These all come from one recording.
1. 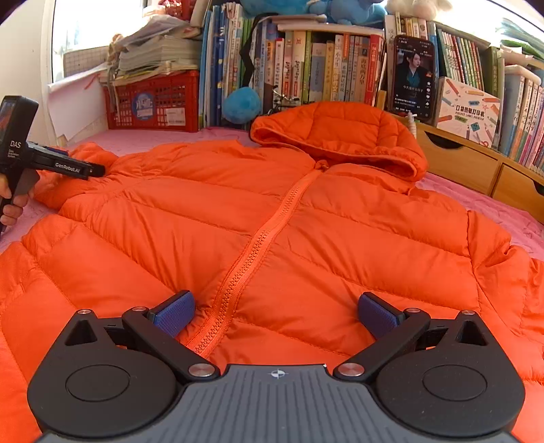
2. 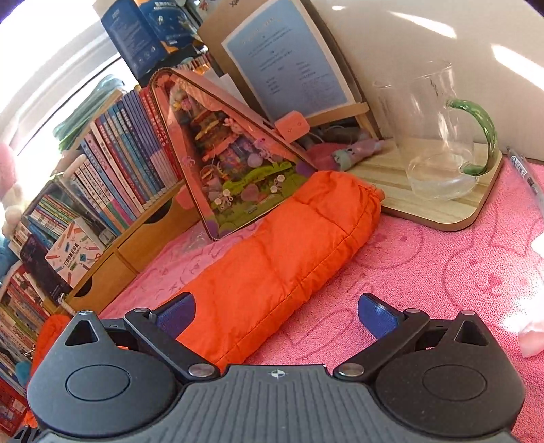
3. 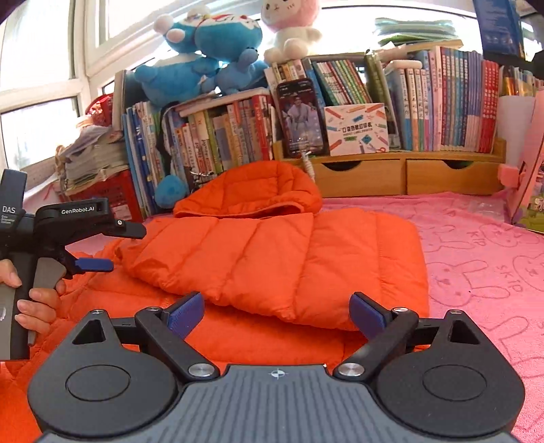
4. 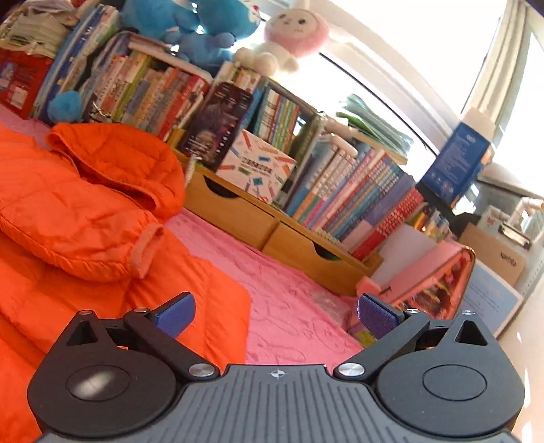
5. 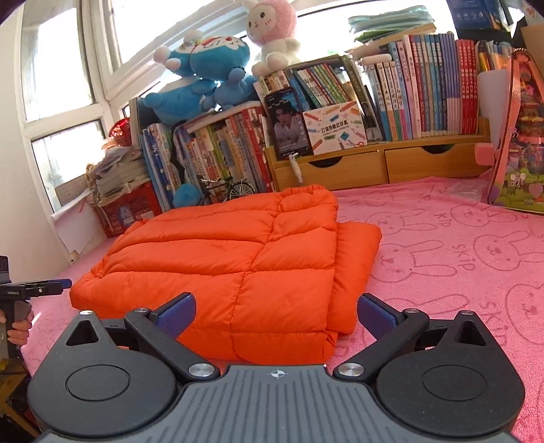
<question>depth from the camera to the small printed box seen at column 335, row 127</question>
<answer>466 mm</answer>
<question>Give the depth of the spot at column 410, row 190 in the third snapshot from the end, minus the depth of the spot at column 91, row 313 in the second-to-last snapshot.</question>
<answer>354 mm</answer>
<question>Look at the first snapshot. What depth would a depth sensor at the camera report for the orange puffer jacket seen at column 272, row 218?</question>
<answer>190 mm</answer>
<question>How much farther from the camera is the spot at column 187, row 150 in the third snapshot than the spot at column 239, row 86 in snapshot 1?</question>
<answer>83 mm</answer>
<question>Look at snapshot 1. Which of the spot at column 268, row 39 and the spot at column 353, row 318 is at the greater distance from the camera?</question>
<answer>the spot at column 268, row 39</answer>
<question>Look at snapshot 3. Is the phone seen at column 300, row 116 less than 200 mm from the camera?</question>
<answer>no</answer>
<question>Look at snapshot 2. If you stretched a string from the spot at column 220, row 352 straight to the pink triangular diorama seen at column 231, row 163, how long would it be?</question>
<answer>231 mm</answer>
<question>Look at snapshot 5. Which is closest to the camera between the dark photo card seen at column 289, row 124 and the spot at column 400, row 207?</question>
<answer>the spot at column 400, row 207</answer>
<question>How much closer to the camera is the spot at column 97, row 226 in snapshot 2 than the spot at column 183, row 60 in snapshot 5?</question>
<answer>68 mm</answer>
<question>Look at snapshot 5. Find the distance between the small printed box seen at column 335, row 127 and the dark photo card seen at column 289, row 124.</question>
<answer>112 mm</answer>
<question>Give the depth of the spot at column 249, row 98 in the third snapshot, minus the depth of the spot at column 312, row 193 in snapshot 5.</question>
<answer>135 mm</answer>
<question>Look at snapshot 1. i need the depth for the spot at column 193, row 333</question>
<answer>123 mm</answer>
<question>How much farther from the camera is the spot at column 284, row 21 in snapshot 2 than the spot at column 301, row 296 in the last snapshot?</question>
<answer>62 mm</answer>
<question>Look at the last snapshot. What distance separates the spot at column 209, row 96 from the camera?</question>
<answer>561 mm</answer>
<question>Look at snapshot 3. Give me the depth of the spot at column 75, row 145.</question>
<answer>481 mm</answer>
